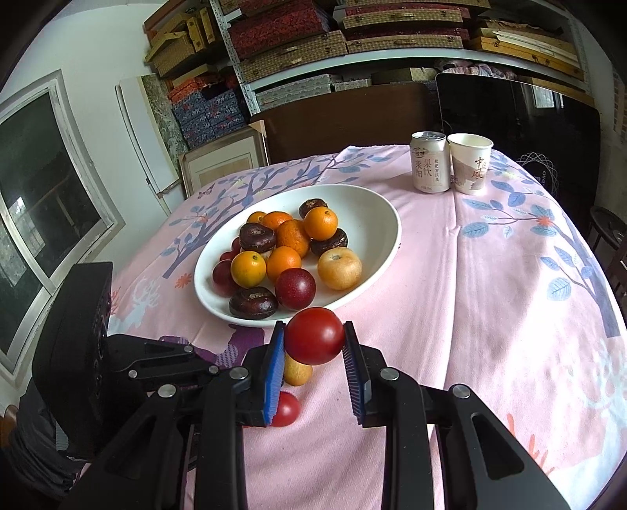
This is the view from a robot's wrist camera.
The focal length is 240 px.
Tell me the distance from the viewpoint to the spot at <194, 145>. approx. 133.0 cm
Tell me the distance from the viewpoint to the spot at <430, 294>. approx. 21.0 cm
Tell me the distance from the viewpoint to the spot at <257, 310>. approx. 20.9 cm
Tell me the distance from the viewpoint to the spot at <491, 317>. approx. 16.6 cm
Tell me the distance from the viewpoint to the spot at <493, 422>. approx. 4.5 cm
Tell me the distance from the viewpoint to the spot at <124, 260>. approx. 106.1 cm
